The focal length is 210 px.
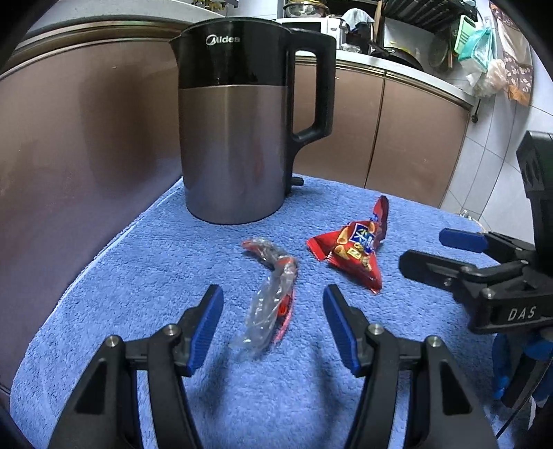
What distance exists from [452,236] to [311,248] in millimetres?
156

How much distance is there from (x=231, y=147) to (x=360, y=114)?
79.9 centimetres

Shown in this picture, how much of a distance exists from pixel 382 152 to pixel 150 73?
919mm

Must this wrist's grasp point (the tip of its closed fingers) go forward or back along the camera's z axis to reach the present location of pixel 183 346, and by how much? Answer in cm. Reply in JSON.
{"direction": "back", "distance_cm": 6.3}

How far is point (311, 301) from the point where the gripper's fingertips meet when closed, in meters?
0.063

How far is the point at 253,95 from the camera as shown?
0.586ft

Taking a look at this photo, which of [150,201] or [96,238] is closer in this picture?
[96,238]

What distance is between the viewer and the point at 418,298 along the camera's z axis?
0.566ft

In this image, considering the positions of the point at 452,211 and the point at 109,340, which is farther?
the point at 452,211

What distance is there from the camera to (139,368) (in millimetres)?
61

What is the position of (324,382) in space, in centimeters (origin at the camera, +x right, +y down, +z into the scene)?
(3.7, 10.8, 12.1)

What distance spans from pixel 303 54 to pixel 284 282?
3.024ft

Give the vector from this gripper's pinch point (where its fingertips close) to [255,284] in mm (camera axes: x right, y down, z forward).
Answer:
(-16, 13, 58)

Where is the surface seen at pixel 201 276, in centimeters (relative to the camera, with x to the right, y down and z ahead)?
(-6.9, 4.3, 19.4)

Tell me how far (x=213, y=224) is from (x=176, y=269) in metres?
0.079

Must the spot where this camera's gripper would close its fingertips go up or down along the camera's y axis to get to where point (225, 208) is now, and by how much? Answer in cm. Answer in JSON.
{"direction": "up", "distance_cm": 6.2}

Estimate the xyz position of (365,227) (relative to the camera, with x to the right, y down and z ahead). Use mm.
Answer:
(83, -4, 180)

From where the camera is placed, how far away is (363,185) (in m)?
0.946

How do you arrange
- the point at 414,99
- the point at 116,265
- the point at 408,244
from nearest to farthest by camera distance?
1. the point at 116,265
2. the point at 408,244
3. the point at 414,99

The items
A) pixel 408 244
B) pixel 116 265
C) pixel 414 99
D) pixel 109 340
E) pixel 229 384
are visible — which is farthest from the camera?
pixel 414 99

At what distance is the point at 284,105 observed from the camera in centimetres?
21.2

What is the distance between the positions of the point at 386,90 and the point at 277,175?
0.795m

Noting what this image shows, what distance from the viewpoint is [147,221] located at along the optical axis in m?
0.254

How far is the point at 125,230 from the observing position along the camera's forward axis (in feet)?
0.792

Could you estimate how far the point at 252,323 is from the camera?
5.76 inches

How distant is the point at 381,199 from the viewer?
170 mm

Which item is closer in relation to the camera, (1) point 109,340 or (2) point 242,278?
(1) point 109,340
